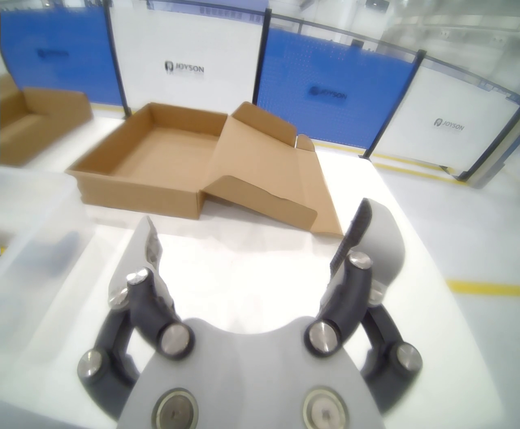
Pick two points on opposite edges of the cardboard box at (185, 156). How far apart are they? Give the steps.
Real size ≈ 49.0 cm
Edge pixels: (97, 146), (321, 172)
Apparent size = √((321 − 97)² + (172 − 146)²) = 226 px
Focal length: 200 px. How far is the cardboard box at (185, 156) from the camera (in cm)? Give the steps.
Depth = focal length × real size / apparent size = 200 × 49.0 / 226 = 43.4 cm
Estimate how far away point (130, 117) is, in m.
0.440
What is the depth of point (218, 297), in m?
0.260
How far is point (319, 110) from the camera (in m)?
2.161
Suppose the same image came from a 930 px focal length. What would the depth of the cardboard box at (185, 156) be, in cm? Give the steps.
Depth = focal length × real size / apparent size = 930 × 49.0 / 226 = 201.6 cm
